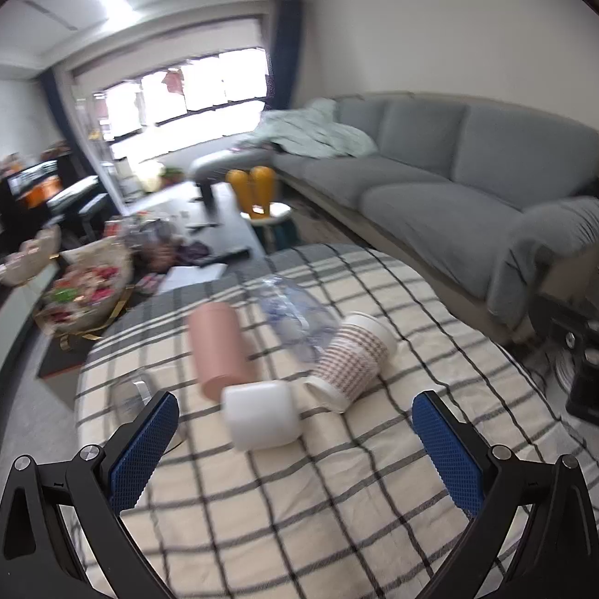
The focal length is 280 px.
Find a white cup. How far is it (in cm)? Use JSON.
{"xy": [263, 416], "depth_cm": 23.8}
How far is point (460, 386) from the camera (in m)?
0.283
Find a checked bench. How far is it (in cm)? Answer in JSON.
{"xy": [345, 507], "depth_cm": 21.0}
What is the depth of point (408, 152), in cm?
143.9
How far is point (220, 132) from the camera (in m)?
3.748
